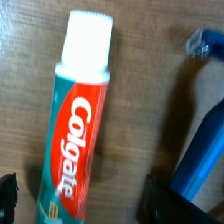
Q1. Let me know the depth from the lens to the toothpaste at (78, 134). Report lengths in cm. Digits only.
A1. 7.8

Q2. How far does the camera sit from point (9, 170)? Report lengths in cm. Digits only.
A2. 10.2

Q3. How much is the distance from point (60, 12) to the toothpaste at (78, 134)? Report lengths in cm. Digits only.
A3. 5.2

